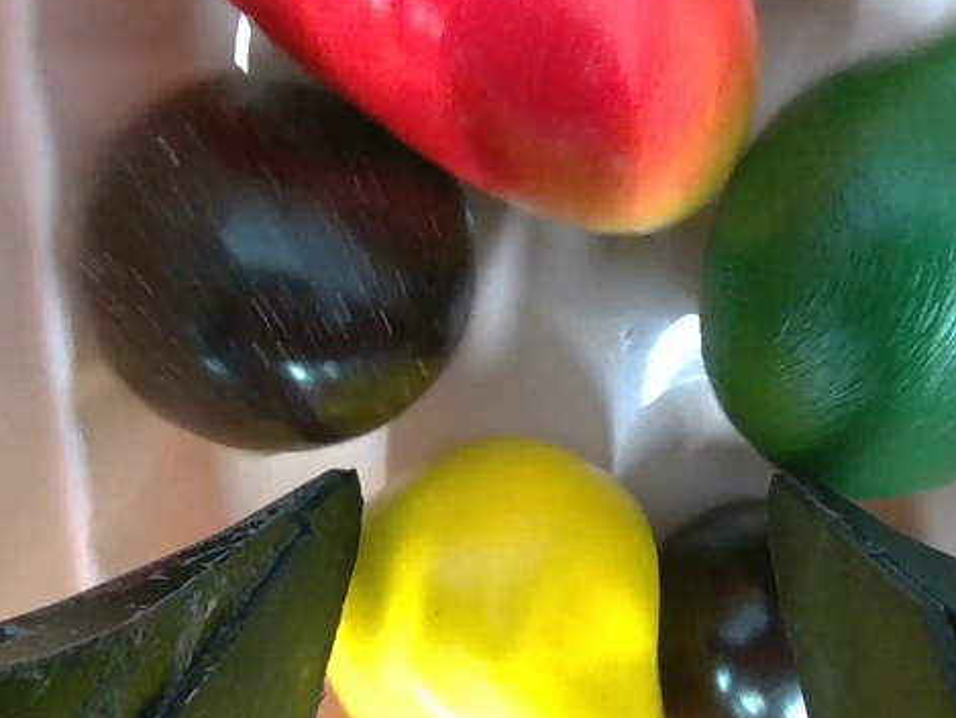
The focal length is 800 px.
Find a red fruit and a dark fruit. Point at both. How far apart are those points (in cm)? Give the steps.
Red fruit: at (547, 27), depth ≈ 9.8 cm
Dark fruit: at (280, 255), depth ≈ 11.5 cm
Difference across the image ≈ 4.7 cm
Depth difference = 11.5 − 9.8 = 1.7 cm
Distance = √(difference across the image² + depth difference²) = √(4.7² + 1.7²) = 5.0 cm
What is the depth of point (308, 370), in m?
0.120
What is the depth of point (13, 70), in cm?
15.3
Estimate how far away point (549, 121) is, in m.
0.105
